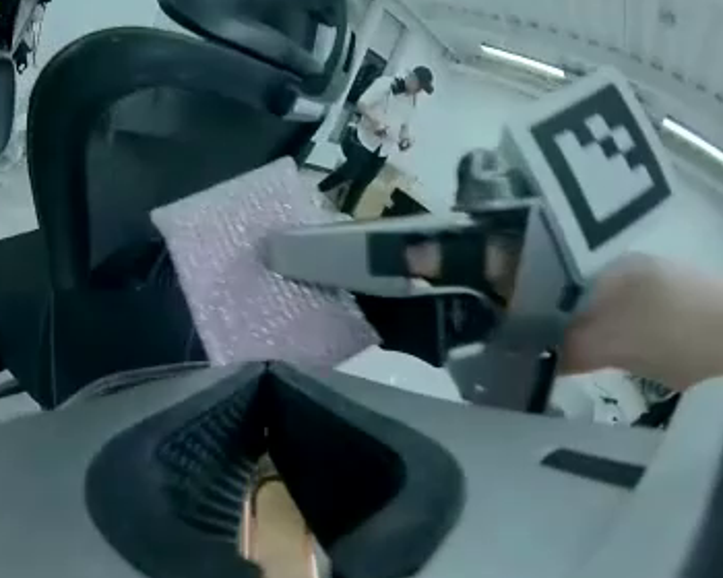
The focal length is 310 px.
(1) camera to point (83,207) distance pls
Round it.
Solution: ~0.18 meters.
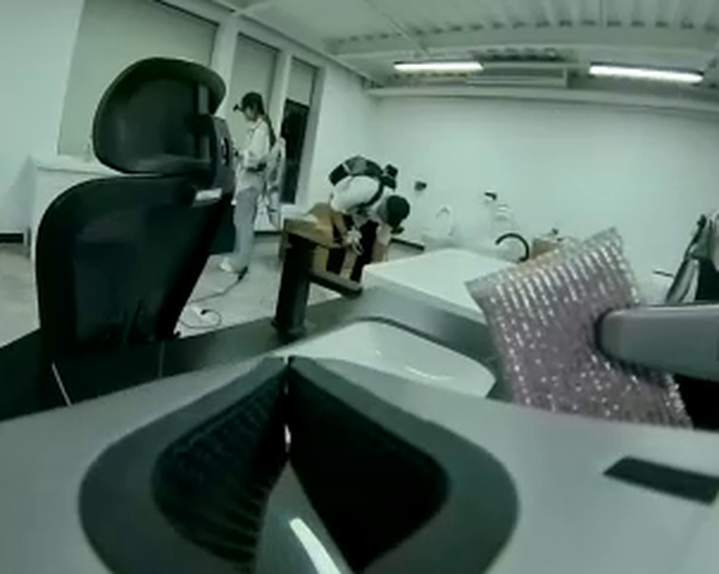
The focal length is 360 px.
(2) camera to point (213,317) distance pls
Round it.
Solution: ~2.27 meters.
